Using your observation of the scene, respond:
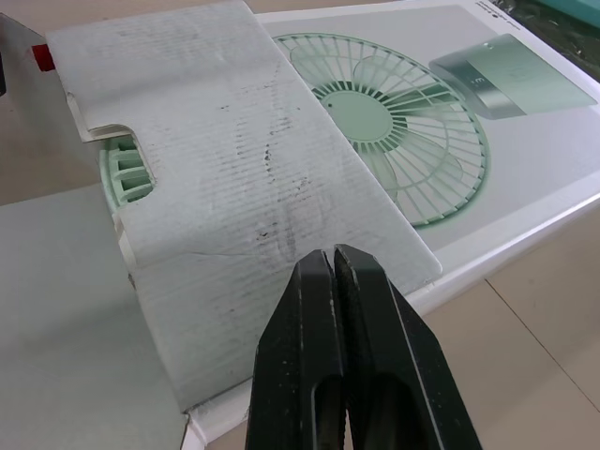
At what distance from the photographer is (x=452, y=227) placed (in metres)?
0.127

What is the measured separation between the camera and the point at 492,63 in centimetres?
19.1

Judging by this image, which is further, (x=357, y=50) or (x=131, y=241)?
(x=357, y=50)

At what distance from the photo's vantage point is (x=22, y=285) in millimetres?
165

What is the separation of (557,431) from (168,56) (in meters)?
0.239

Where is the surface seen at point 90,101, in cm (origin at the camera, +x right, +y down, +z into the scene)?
(-7.1, -4.2, 12.3)

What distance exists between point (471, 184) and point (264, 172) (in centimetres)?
7.9

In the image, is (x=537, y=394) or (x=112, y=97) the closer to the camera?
(x=112, y=97)

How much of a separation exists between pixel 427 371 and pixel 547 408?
0.554 ft

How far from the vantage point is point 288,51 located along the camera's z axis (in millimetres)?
165

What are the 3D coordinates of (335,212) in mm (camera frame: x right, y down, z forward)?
(10, -5, 118)

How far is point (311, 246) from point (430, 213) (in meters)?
0.047

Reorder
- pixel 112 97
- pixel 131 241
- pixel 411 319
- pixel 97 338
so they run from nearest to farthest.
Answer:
pixel 411 319 < pixel 131 241 < pixel 112 97 < pixel 97 338

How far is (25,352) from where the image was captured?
0.495ft

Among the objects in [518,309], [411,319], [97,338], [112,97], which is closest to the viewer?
[411,319]

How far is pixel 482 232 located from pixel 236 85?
10.4 centimetres

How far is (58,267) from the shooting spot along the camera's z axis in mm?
172

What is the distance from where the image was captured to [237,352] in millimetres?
91

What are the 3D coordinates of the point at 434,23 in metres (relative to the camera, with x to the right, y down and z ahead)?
(0.073, -0.112, 0.203)

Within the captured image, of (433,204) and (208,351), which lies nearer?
(208,351)

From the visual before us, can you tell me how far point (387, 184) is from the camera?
0.133m

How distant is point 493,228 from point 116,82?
142mm

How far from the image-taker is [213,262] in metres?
0.102
